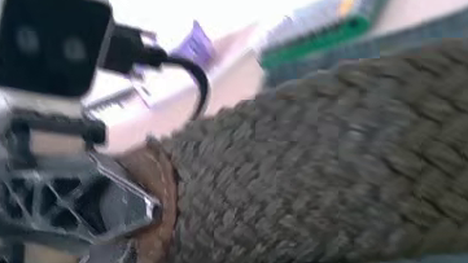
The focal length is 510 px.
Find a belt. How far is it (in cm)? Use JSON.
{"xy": [381, 165], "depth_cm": 7.8}
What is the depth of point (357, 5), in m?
0.550
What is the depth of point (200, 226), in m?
0.101
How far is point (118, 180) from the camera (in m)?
0.117
